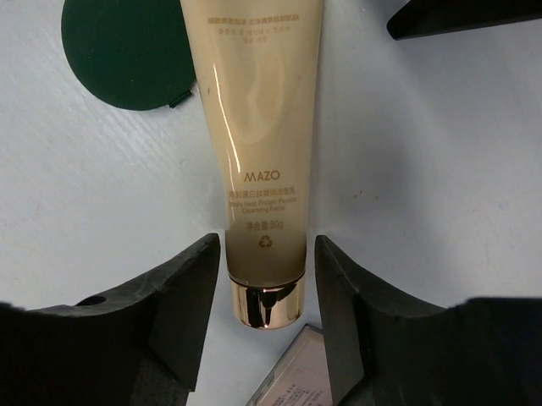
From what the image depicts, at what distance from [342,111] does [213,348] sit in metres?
0.147

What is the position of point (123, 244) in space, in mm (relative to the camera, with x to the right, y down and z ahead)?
(-77, 22, 165)

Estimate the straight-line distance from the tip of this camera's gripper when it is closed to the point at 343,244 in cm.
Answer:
3.9

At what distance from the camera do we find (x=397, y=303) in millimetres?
75

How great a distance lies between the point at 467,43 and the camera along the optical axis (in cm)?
12.4

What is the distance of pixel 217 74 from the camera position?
0.115 meters

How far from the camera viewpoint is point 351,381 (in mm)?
74

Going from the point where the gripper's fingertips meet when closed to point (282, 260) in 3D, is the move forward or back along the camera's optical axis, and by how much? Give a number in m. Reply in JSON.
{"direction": "back", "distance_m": 0.023}

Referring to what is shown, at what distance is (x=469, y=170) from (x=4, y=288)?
243mm

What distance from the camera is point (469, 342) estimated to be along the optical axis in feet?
0.111

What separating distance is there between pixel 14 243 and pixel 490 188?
0.758ft

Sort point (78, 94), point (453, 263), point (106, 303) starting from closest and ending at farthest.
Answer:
point (106, 303)
point (78, 94)
point (453, 263)

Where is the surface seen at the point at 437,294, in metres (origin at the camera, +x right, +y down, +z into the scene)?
(0.082, 0.049, 0.170)

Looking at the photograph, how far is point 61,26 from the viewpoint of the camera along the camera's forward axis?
123mm

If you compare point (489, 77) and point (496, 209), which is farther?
point (496, 209)

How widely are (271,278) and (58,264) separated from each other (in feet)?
0.393

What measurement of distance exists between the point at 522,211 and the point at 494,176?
0.024 metres

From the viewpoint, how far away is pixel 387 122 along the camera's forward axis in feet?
0.449

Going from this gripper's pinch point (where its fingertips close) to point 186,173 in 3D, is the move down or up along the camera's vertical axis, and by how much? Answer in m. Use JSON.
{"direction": "up", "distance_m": 0.031}

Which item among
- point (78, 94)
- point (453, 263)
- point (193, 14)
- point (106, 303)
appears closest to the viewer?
point (106, 303)

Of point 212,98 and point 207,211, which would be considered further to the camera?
point 207,211

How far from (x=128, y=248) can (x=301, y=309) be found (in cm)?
9.1

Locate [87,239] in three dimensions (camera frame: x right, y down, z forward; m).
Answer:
(-0.095, 0.020, 0.165)

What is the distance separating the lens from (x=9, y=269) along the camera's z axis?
174mm

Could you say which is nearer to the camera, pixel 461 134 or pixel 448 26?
pixel 448 26

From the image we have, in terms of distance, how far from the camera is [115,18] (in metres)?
0.121

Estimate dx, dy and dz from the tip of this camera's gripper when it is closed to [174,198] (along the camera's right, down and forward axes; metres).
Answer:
(-0.042, -0.020, 0.005)
